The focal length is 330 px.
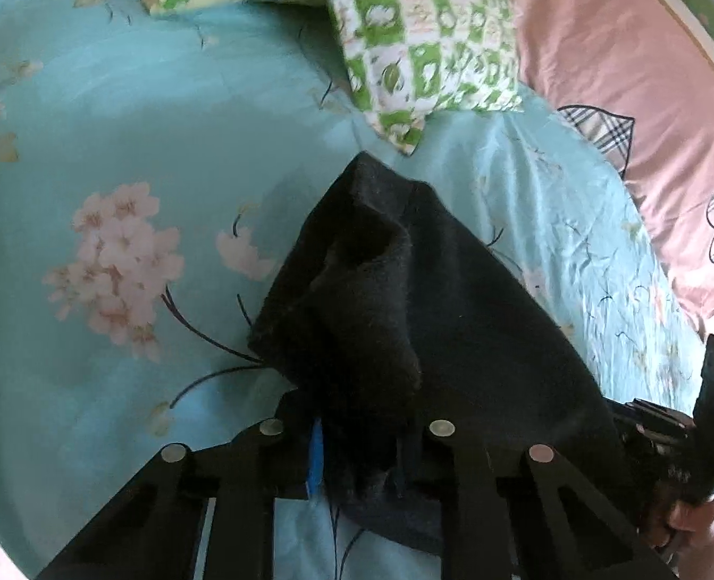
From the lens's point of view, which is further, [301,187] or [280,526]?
[301,187]

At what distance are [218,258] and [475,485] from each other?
4.68 inches

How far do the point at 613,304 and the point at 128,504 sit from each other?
17.40 inches

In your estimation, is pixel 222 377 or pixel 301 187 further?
pixel 301 187

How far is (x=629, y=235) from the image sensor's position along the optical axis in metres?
0.419

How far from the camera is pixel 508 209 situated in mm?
261

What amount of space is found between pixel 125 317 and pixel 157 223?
4.2cm

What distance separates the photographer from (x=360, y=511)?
0.100 m

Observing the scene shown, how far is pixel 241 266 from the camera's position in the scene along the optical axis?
129mm

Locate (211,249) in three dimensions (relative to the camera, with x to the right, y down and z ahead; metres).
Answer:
(-0.060, -0.017, 0.125)

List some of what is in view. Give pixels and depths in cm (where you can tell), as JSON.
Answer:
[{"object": "bed", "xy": [98, 110], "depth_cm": 10.7}, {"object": "pants", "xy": [417, 307]}]

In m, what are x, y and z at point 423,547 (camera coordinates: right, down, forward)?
(0.027, 0.106, 0.102)

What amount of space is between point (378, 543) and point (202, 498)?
0.077 m

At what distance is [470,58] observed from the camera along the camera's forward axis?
253mm

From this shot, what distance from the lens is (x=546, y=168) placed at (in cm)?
36.1

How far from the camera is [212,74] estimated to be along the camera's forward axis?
0.166 m

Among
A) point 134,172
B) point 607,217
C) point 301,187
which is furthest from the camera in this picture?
point 607,217

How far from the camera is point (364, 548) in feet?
0.324
